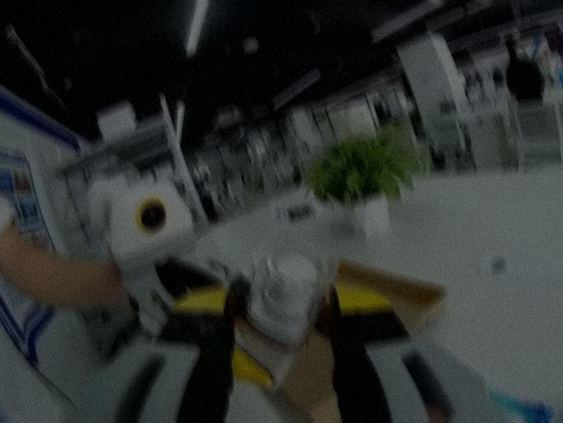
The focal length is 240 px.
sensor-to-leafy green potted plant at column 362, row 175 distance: 2.2 feet.
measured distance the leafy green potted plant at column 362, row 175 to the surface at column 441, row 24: 18.8 feet.
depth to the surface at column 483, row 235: 1.4 feet.
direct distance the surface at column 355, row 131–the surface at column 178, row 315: 20.7 feet.
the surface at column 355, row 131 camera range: 18.7 feet.
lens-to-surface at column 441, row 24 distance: 10.2 feet.
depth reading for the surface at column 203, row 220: 7.4 feet.
